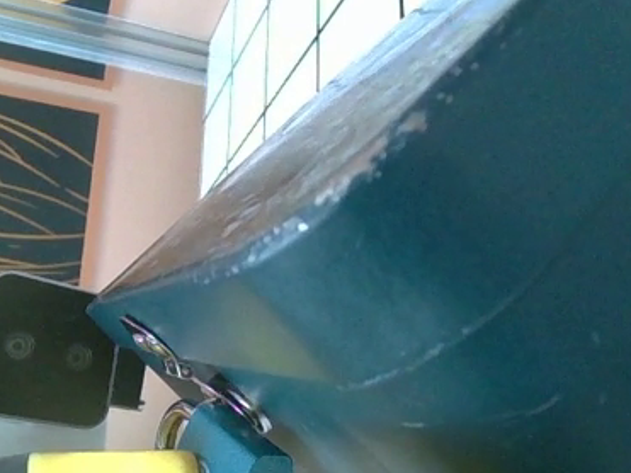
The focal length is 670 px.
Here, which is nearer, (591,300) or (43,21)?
(591,300)

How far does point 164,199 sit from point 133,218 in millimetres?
43

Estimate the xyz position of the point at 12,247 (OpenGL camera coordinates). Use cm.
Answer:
(-32.3, -1.1, -69.3)

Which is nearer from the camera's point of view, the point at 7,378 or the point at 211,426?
the point at 211,426

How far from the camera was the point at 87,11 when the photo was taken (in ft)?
2.557

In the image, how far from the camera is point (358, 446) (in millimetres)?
84

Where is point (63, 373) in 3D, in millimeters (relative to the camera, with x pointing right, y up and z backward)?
(-75, -41, -192)

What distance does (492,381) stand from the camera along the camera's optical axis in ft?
0.206

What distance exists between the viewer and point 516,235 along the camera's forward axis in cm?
5.8

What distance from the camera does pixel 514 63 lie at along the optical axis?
0.179ft

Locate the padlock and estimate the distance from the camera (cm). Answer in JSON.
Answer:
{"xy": [230, 463], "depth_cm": 10.7}

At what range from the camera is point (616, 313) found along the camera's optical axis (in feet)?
0.199

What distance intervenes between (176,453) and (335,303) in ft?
0.226

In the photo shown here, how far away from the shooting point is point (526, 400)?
0.208 feet

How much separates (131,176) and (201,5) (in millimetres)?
206

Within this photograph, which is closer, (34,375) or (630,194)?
(630,194)

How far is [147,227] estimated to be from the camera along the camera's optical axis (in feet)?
2.483
